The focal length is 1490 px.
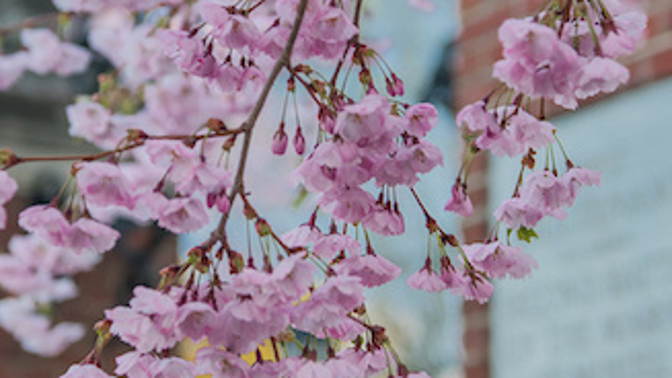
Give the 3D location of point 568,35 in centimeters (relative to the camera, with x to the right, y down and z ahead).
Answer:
(26, -17, 169)

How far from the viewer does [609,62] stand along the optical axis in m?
1.66

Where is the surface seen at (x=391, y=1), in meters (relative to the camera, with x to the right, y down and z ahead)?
(0.57, -1.94, 15.51)

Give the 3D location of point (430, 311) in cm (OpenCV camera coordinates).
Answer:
(100, 130, 1586)

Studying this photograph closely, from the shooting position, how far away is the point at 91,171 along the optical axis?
187 cm

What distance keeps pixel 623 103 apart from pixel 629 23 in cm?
225

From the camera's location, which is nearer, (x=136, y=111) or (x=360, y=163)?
(x=360, y=163)

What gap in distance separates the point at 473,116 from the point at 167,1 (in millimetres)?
1130

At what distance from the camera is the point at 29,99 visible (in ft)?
19.9

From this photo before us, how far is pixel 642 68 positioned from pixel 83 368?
8.49 feet

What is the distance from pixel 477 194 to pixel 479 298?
2.66 m

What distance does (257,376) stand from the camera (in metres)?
1.69

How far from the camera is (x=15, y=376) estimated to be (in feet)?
19.1

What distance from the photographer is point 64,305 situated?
579 cm

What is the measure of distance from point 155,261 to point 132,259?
0.19 metres

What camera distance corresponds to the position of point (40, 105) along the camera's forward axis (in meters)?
6.11

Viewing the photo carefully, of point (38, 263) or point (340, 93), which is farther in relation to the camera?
point (38, 263)

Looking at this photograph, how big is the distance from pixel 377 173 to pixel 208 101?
4.12 feet

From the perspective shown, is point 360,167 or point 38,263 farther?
point 38,263

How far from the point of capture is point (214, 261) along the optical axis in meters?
1.63

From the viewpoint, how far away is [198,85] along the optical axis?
285 centimetres
